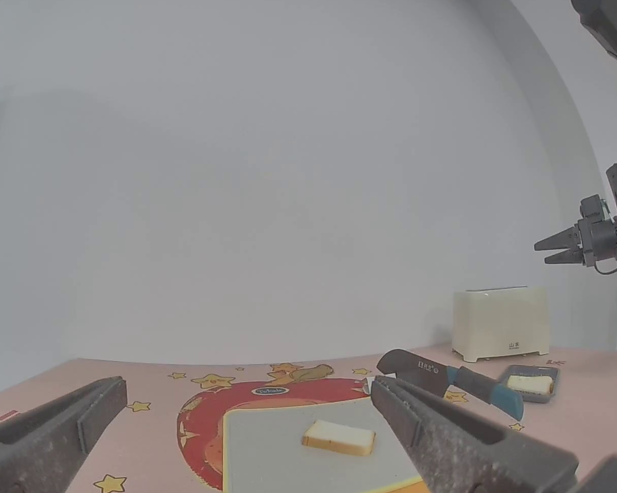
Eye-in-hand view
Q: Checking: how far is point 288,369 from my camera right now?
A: 56.9 centimetres
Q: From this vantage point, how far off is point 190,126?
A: 64.5 centimetres
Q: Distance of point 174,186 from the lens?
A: 60.7 centimetres
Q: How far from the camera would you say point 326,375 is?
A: 52.8 centimetres
